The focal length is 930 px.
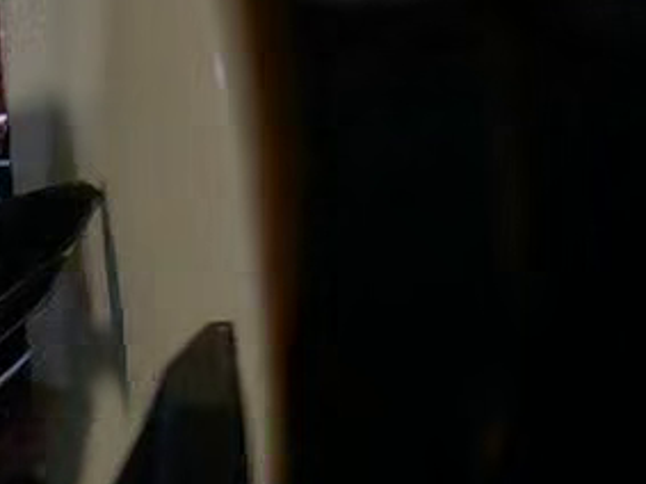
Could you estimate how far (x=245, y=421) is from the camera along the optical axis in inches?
3.20

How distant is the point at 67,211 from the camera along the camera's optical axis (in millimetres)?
195

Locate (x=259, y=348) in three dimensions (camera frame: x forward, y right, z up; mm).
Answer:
(83, -6, -9)

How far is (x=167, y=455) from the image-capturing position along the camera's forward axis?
2.94 inches

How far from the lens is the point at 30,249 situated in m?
0.198

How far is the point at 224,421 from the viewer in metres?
0.080

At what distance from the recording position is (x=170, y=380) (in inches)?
3.22

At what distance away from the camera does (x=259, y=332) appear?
8.3 centimetres

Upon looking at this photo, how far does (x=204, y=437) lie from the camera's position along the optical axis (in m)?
0.078

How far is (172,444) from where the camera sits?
0.248 feet
